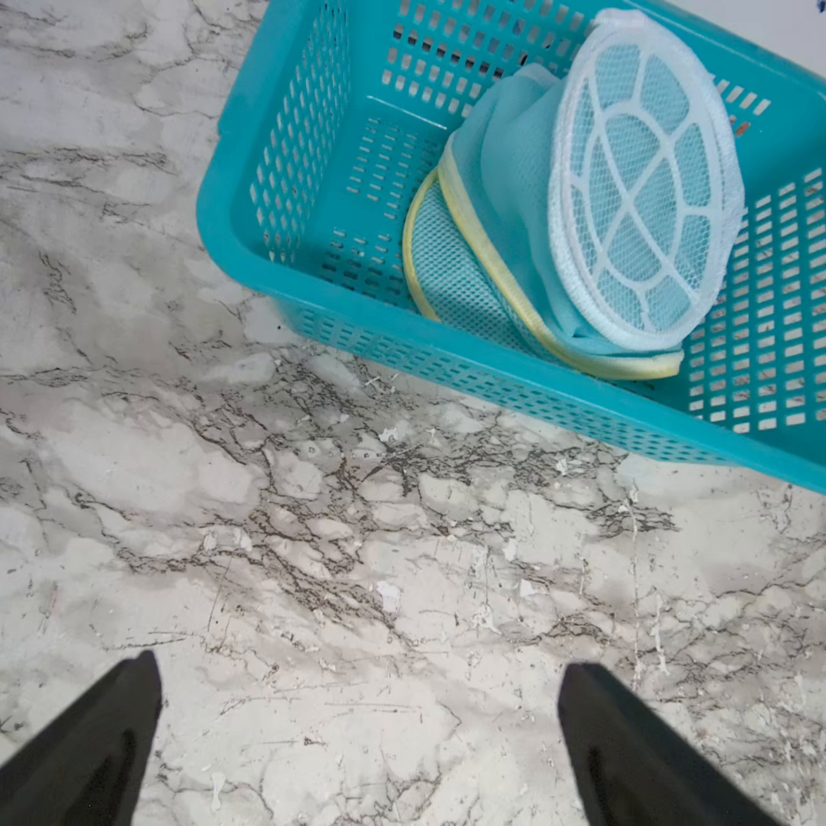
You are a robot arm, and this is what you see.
forward distance from the fingertips along the tool axis to the teal basket @ (x=363, y=78) (inches): 13.4
fingers-to-teal basket @ (x=363, y=78) vertical offset, gripper frame (inches): 5.7 up
